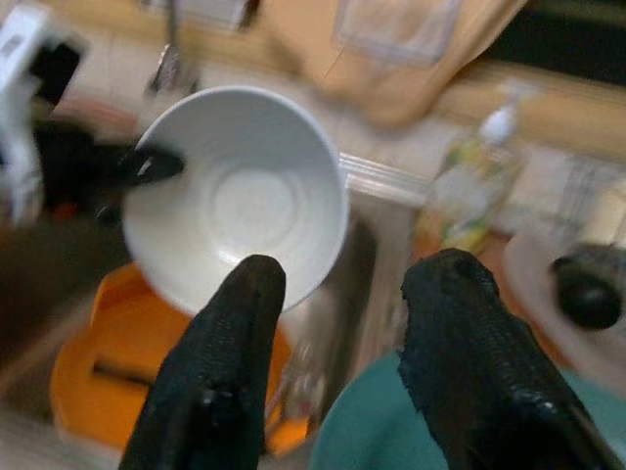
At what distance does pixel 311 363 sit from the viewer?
452 mm

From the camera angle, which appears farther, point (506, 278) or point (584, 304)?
point (506, 278)

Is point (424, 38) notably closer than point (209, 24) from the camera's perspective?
Yes

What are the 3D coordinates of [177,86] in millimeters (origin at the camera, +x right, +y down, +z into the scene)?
(-192, -205, 560)

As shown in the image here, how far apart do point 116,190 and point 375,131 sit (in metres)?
0.364

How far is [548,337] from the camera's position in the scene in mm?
334

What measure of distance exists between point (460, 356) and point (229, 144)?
27.7 cm

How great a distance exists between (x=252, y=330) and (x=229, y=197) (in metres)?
0.269

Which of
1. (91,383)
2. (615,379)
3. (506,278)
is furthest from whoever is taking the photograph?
(506,278)

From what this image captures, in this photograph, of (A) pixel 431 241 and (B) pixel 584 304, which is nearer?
(B) pixel 584 304

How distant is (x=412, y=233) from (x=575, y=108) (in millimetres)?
261

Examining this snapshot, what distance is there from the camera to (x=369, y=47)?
45.6 centimetres

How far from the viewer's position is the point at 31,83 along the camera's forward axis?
0.212 meters

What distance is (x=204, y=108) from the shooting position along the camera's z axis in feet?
0.952

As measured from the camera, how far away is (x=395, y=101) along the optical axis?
50.2cm

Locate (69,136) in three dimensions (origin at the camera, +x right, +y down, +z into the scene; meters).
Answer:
(-0.154, -0.060, 0.249)

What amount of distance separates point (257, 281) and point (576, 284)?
0.333m

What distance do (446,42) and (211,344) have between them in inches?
19.46

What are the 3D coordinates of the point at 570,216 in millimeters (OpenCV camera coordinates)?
(328, -17, 494)

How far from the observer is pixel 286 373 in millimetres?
427

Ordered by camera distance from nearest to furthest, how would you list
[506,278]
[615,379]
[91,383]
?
[615,379] → [91,383] → [506,278]

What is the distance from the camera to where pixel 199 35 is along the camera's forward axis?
571 mm

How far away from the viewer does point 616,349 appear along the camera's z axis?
0.309 m
